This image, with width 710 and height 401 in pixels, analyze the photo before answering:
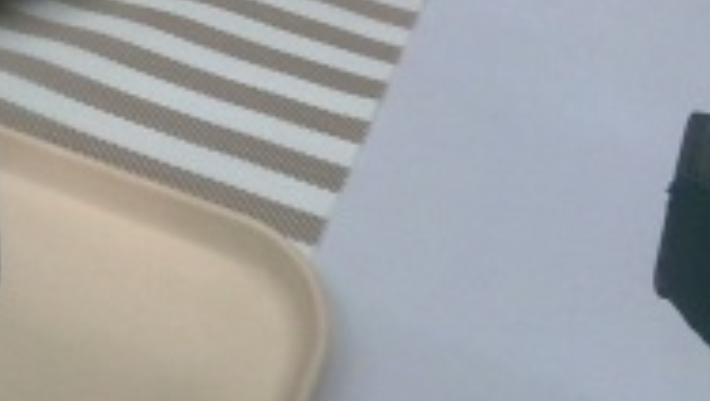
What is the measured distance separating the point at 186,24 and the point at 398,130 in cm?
8.9

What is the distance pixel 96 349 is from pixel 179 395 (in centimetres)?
2.4

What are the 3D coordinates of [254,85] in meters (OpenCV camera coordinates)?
(-0.035, -0.040, 0.281)

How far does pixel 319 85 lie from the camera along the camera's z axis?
0.286 m

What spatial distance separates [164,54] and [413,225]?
108 millimetres

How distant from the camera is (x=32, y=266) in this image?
217 mm

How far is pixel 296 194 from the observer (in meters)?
0.252

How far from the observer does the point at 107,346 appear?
0.676ft

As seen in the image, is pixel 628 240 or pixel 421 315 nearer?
pixel 421 315

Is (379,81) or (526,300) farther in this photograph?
(379,81)

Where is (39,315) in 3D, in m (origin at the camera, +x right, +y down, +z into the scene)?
(-0.082, 0.030, 0.208)

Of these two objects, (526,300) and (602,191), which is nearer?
(526,300)

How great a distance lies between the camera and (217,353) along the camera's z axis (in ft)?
0.690

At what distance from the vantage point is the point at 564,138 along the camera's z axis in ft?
0.941

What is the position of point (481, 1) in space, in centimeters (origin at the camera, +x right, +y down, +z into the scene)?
(5.0, -8.0, 33.3)

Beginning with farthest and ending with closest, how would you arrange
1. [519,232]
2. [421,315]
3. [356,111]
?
[356,111], [519,232], [421,315]

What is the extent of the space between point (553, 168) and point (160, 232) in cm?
12.8

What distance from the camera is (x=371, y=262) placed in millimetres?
239

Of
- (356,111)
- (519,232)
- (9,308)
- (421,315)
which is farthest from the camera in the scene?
(356,111)

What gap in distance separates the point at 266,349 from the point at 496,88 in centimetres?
13.7

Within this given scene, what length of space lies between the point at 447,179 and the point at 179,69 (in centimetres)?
9.9

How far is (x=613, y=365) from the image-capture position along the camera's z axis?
0.230 m

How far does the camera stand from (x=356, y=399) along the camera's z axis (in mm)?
212
